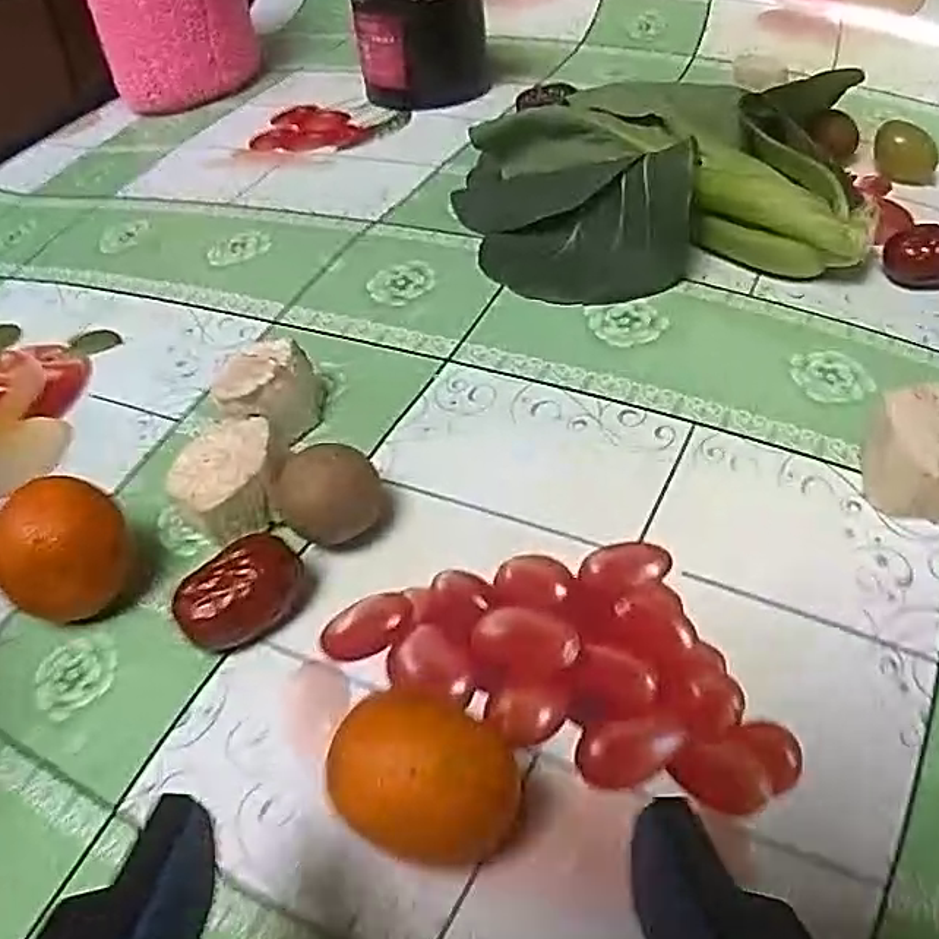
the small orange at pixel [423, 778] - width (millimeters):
32
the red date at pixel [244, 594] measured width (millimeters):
19
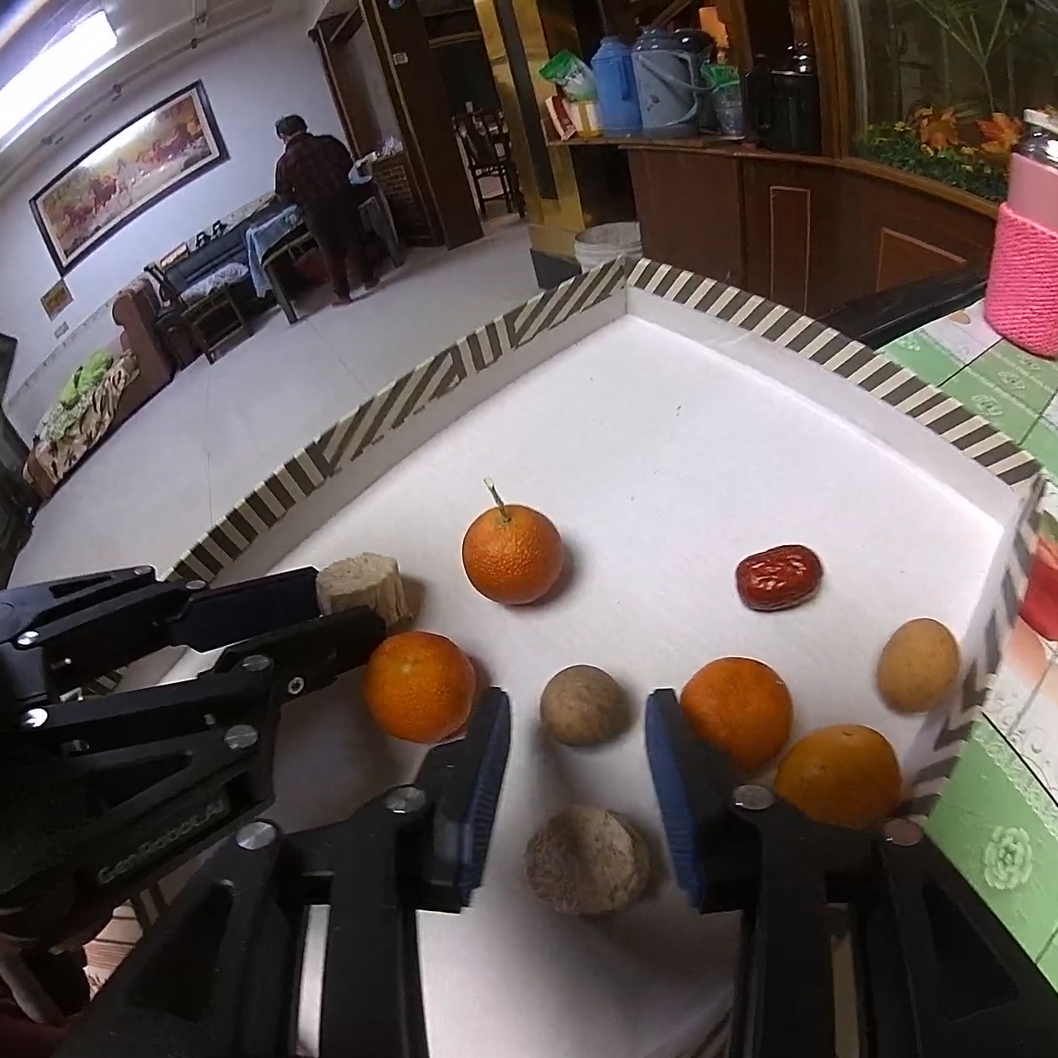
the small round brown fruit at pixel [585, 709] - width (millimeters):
23
